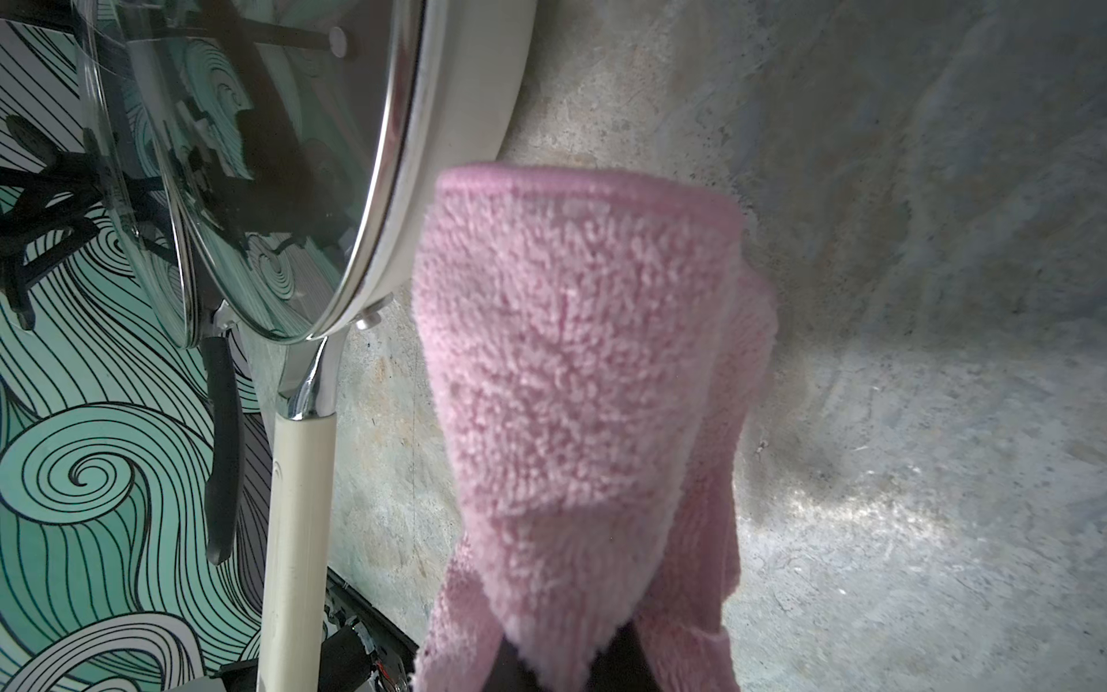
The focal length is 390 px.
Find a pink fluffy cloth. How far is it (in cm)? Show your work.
Pixel: (597, 308)
Opposite edges: (594, 171), (594, 659)
Apparent span = 659 − 171 = 488 px
True span ≈ 7.3 cm
Distance = focal length × true span / apparent span = 390 × 7.3 / 488 = 5.8 cm
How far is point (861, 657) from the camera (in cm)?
14.0
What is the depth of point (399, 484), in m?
0.348
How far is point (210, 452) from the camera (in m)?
0.593
